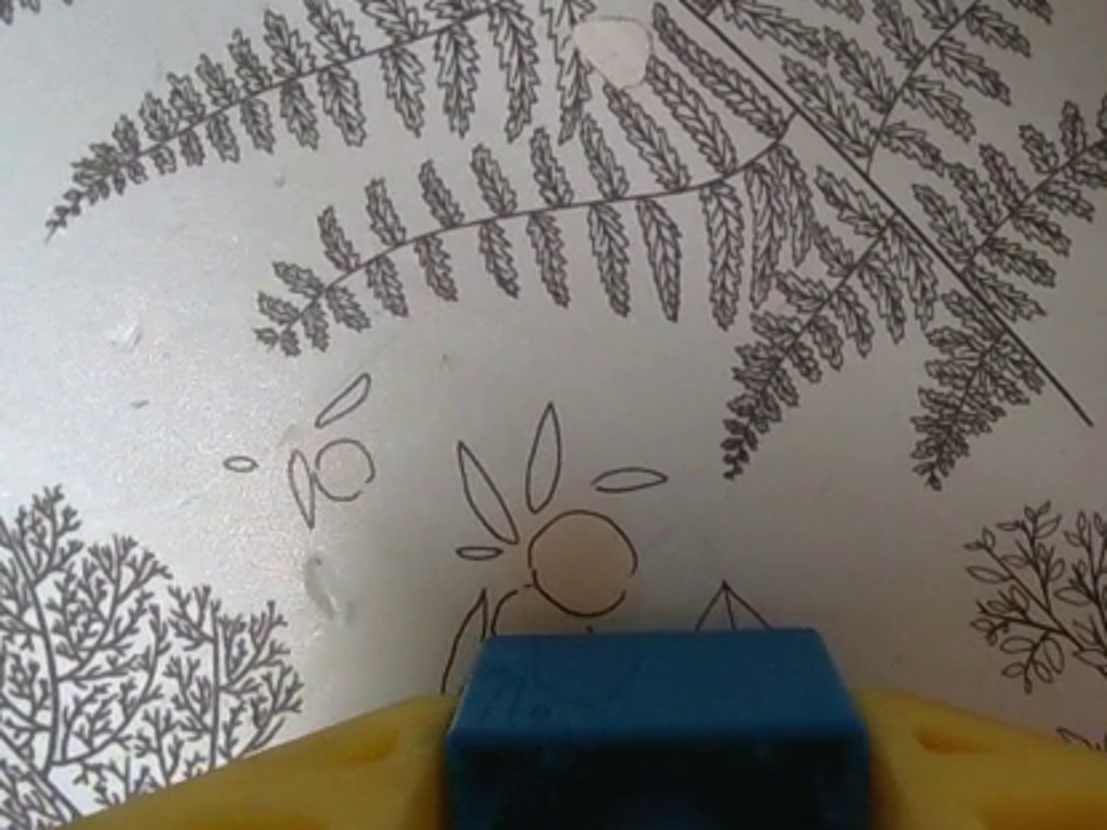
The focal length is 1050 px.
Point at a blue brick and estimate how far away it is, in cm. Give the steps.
Position in the image: (662, 817)
Endpoints: (452, 807), (868, 807)
Size in pixels = 868 − 452 = 416 px
Real size ≈ 3.1 cm
Depth = focal length × real size / size in pixels = 1050 × 3.1 / 416 = 7.8 cm
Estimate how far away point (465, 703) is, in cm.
8.4
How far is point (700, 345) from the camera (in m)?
0.10
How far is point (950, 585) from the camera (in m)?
0.10
